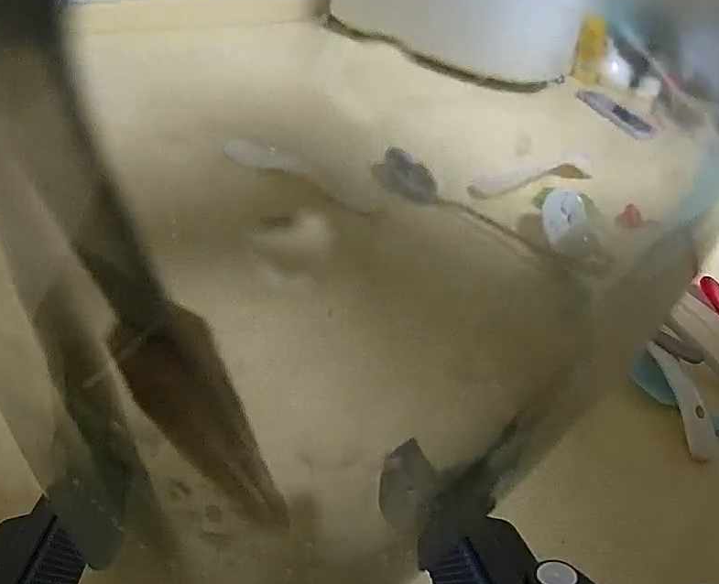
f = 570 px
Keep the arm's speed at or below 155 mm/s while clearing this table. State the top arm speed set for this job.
155 mm/s
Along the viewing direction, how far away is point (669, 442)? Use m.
0.201
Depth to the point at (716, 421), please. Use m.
0.216
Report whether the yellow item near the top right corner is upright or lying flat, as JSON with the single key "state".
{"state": "upright"}
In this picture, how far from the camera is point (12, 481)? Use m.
0.134
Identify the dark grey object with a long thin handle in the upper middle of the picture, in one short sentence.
It is a spoon-like utensil.
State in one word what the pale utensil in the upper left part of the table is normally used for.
Eating
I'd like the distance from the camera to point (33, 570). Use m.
0.069
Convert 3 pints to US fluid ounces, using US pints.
48 US fluid ounces
